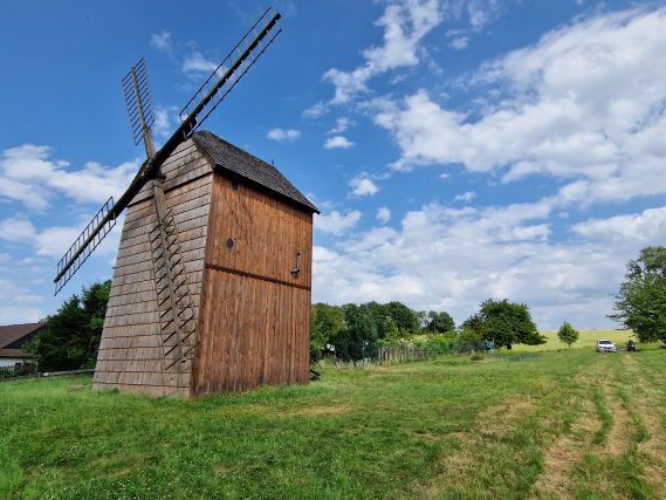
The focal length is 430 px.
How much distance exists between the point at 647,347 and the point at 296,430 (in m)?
63.9

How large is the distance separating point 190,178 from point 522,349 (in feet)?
205

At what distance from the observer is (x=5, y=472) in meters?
6.10

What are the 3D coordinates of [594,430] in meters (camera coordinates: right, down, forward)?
(5.15, 3.56, 8.69)

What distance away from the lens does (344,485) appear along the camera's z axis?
221 inches

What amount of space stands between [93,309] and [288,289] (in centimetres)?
2012

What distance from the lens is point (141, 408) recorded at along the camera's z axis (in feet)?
40.3

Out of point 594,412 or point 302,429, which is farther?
point 594,412

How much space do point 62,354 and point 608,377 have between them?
32901 mm

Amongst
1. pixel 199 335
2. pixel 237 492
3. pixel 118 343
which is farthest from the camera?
pixel 118 343

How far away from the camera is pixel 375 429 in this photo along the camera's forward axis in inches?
346

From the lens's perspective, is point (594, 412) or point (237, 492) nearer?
point (237, 492)

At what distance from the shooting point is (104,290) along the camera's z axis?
99.0 ft

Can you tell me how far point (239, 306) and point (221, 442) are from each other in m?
8.50

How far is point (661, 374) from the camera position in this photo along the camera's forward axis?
68.0ft

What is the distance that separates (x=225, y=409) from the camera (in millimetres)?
11893

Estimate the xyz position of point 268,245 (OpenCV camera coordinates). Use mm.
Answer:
(-2704, -194, 17801)

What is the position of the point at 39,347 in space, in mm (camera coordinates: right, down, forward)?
(-21226, 7014, 30183)

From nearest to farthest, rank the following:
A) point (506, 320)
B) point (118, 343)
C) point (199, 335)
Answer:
point (199, 335) < point (118, 343) < point (506, 320)

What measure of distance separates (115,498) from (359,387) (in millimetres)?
13119

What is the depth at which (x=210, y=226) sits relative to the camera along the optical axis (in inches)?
610

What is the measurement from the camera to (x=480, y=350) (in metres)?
54.0

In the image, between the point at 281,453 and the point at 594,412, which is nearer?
the point at 281,453
